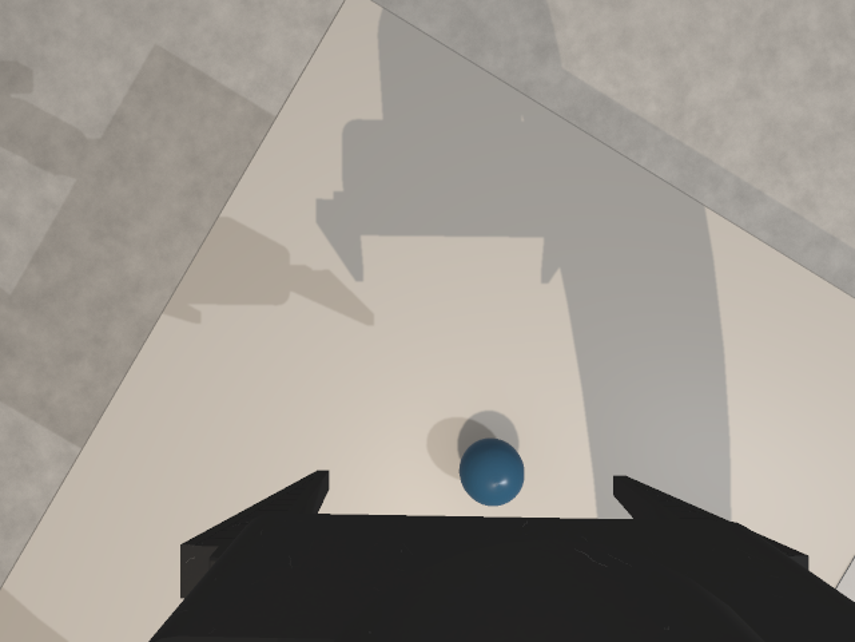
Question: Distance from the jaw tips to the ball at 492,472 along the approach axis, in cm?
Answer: 9.6

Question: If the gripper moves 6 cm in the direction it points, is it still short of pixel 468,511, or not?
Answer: Yes

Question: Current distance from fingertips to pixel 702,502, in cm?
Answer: 22.5

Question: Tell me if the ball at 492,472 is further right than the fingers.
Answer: Yes

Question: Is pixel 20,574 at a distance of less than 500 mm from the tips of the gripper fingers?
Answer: Yes

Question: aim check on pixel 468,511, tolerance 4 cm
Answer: No

